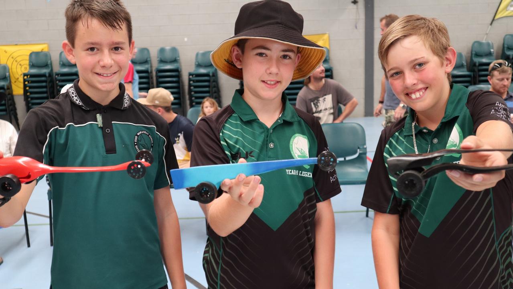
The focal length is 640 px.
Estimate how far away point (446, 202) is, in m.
1.786
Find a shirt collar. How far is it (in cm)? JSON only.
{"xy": [251, 114], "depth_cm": 186.8}
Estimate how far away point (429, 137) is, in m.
1.816
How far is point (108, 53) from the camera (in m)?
1.819
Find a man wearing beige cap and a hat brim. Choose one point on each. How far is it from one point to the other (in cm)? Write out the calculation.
Man wearing beige cap: pixel (174, 123), depth: about 402.4 cm
Hat brim: pixel (273, 34), depth: about 179.0 cm
Offset across the image: about 59.5 cm
Depth offset = 402.4 - 179.0 = 223.4 cm
Total distance = sqrt(offset across the image^2 + depth offset^2) = sqrt(59.5^2 + 223.4^2) = 231.2 cm
